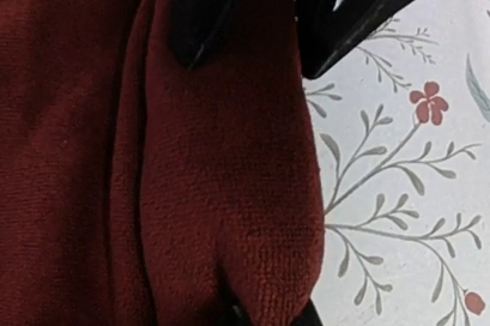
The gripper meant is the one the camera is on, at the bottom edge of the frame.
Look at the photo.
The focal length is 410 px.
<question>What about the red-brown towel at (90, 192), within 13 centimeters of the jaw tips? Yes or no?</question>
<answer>Yes</answer>
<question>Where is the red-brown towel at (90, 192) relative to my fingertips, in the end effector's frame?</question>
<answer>Left by 5.0 centimeters, up by 2.1 centimeters, forward by 2.2 centimeters</answer>
